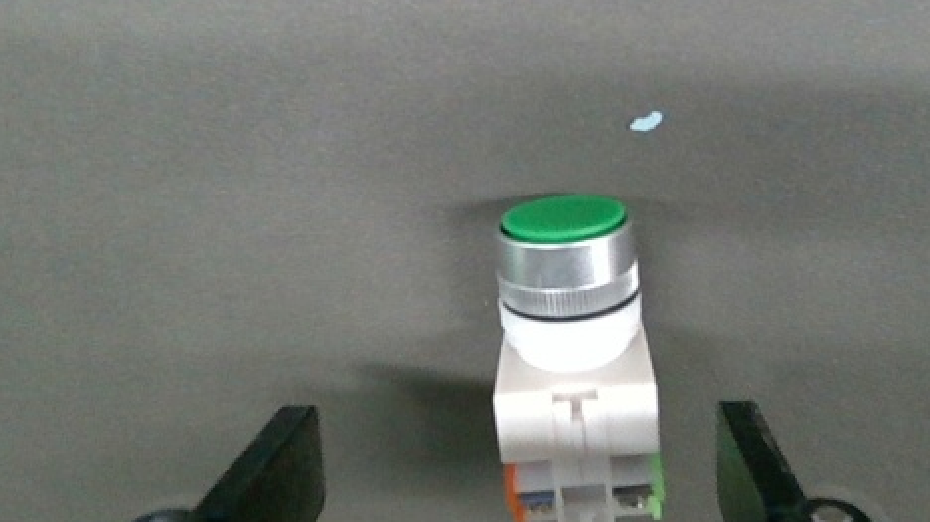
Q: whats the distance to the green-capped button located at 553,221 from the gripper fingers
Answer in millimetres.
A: roughly 55 millimetres
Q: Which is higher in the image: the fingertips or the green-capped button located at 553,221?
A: the green-capped button located at 553,221
